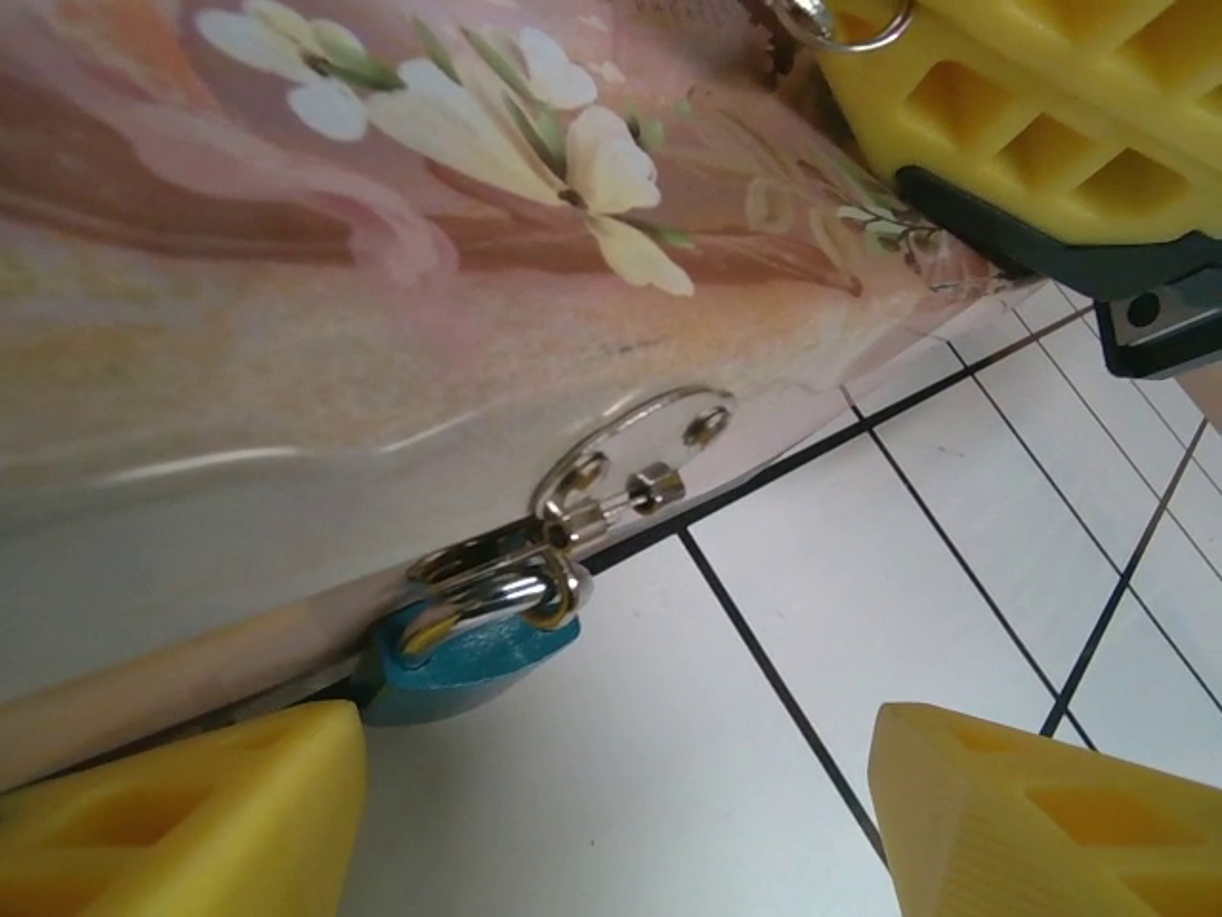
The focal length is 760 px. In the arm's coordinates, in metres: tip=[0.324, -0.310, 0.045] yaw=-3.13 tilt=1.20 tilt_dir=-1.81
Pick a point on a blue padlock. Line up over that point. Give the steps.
Blue padlock: at (470, 644)
Where the gripper would land: (493, 799)
Offset right in the picture ≈ -0.019 m
Offset up in the picture ≈ 0.009 m
Picture right, in the arm's axes = (cos(yaw), sin(yaw)) = (cos(-3.13), sin(-3.13)) = (-1.000, -0.012)
Picture up, in the arm's axes = (-sin(yaw), cos(yaw)) = (0.012, -1.000)
Move = offset right × picture right + offset up × picture up = -0.019 × (-1.000, -0.012) + 0.009 × (0.012, -1.000) = (0.019, -0.009) m
New position = tip + move = (0.324, -0.310) + (0.019, -0.009) = (0.343, -0.319) m
Distance to move = √(0.019² + (-0.009)²) = 0.021 m
Lined up before the move (within 0.02 m)? 0.021 ≥ 0.02, so no
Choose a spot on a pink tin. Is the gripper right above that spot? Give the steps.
Pink tin: at (287, 287)
Where the gripper would land: (493, 799)
Offset right in the picture ≈ -0.053 m
Offset up in the picture ≈ 0.004 m
Picture right, in the arm's axes = (cos(yaw), sin(yaw)) = (cos(-3.13), sin(-3.13)) = (-1.000, -0.012)
Picture up, in the arm's axes = (-sin(yaw), cos(yaw)) = (0.012, -1.000)
Move = offset right × picture right + offset up × picture up = -0.053 × (-1.000, -0.012) + 0.004 × (0.012, -1.000) = (0.053, -0.003) m
New position = tip + move = (0.324, -0.310) + (0.053, -0.003) = (0.377, -0.313) m
Distance to move = √(0.053² + (-0.003)²) = 0.053 m
Lined up (within 0.02 m)? 0.053 ≥ 0.02, so no
